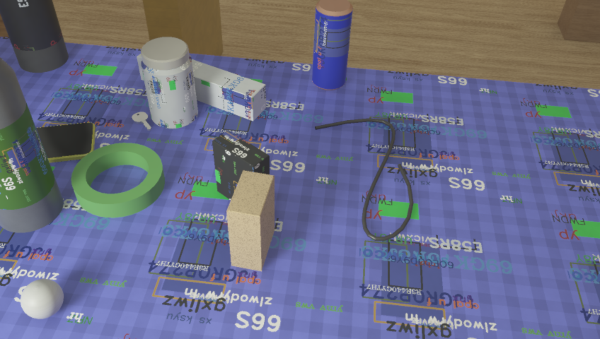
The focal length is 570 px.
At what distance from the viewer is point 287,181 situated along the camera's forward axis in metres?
0.736

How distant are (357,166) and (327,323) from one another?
243 mm

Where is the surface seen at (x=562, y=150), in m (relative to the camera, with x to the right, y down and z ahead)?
(0.367, -0.026, 0.795)

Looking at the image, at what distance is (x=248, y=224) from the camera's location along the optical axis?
1.901 ft

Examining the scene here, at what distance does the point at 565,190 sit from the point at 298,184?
1.139ft

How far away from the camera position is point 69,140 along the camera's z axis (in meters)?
0.769

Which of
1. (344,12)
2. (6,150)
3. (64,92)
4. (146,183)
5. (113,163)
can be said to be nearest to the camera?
(6,150)

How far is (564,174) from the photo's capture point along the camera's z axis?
2.496ft

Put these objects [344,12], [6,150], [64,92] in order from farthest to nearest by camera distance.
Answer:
1. [64,92]
2. [344,12]
3. [6,150]

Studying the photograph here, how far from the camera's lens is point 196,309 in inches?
23.42

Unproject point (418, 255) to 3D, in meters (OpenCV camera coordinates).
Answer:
(0.137, 0.099, 0.655)

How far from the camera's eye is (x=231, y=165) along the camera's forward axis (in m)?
0.660

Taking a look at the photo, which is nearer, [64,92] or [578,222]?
[578,222]

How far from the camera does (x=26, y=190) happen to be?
24.61 inches

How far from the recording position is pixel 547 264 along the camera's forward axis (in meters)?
0.651

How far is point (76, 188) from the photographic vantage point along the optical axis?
2.239ft

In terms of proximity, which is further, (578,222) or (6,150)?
(578,222)

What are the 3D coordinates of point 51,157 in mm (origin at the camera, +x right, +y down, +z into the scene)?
(-326, -15, 743)

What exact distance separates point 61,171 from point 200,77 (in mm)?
231

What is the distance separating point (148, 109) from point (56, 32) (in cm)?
20.1

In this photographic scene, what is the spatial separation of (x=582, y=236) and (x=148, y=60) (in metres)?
0.580

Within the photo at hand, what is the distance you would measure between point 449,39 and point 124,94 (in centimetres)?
201.6
